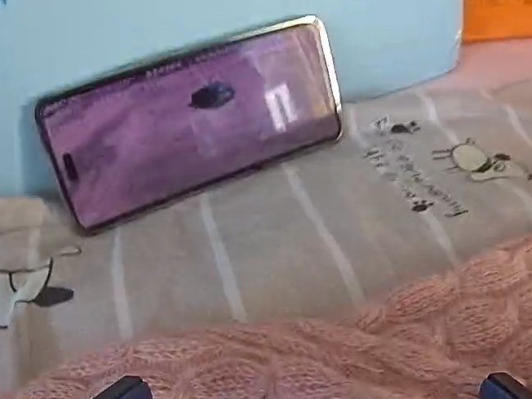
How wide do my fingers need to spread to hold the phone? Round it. about 7 centimeters
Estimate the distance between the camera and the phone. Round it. about 30 centimeters
